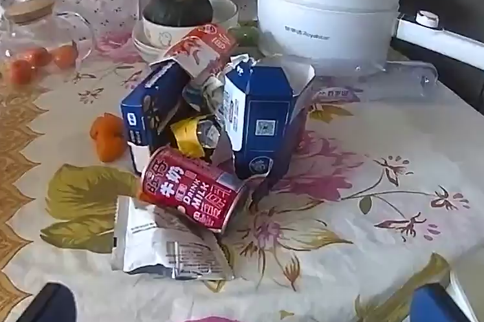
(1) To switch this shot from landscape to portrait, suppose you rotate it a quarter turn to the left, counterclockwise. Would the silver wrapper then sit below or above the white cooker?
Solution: below
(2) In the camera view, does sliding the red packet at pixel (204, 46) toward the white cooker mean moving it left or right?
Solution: right
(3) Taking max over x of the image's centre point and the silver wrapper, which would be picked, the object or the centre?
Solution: the centre
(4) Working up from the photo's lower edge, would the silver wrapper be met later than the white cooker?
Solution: no
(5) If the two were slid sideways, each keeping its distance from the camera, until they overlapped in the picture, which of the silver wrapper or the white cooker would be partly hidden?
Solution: the white cooker
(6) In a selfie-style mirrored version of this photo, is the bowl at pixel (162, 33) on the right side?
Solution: yes
